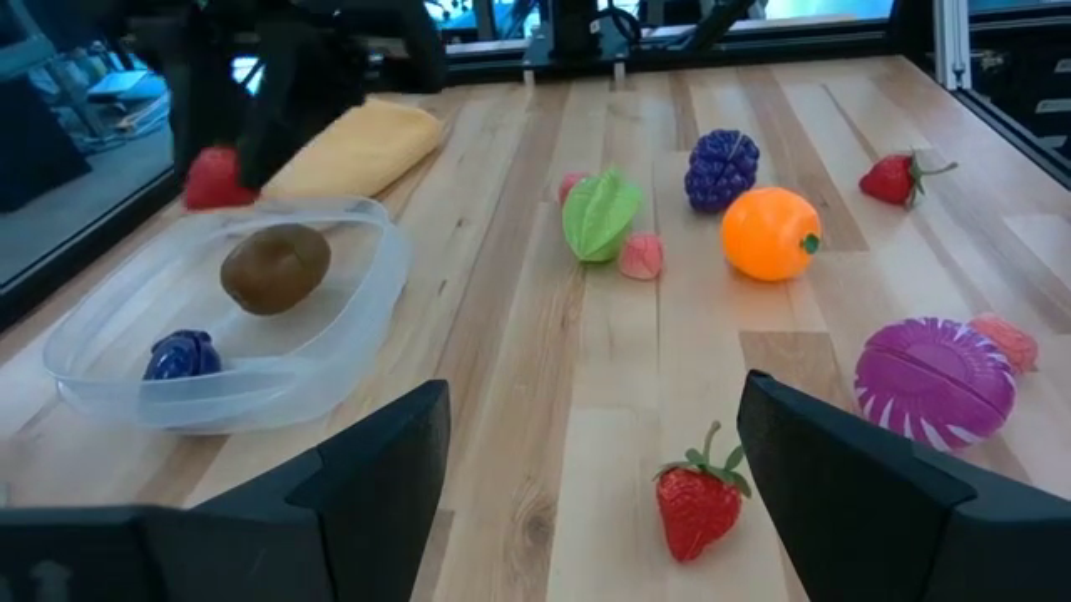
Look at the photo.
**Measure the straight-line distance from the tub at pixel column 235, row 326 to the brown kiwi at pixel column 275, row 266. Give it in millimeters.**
60

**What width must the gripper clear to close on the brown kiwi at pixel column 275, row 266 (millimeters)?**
63

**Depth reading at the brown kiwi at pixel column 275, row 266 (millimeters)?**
317

